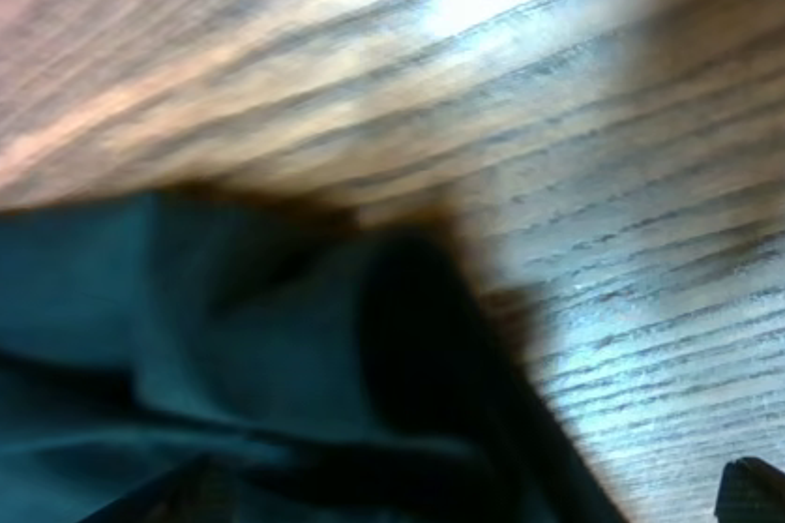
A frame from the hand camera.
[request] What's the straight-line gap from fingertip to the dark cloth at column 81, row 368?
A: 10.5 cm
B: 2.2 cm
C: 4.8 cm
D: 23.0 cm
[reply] A
